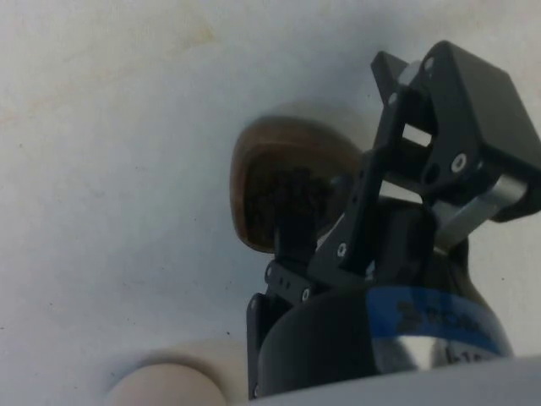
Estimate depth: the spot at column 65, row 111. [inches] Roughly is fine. 11
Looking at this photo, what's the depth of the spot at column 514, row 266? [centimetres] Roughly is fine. 34
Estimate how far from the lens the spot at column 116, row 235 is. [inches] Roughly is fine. 13
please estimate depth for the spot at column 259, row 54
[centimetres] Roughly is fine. 25
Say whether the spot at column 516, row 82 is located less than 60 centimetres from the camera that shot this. Yes
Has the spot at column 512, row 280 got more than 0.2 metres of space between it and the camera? Yes
